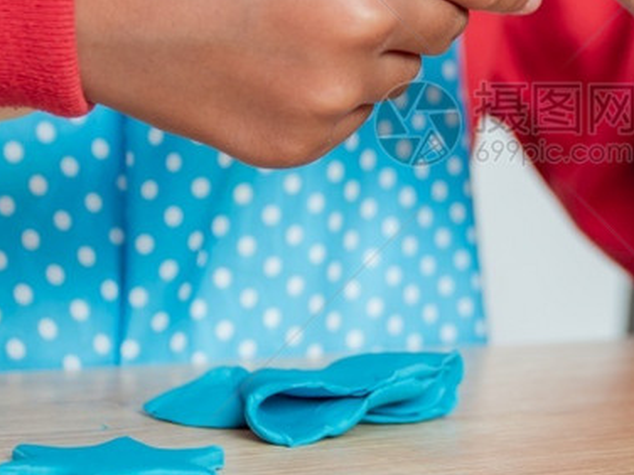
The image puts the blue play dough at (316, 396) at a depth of 19.2 inches.
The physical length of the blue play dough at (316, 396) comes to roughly 3.0 inches.
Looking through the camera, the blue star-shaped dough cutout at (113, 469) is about 16.8 inches away.
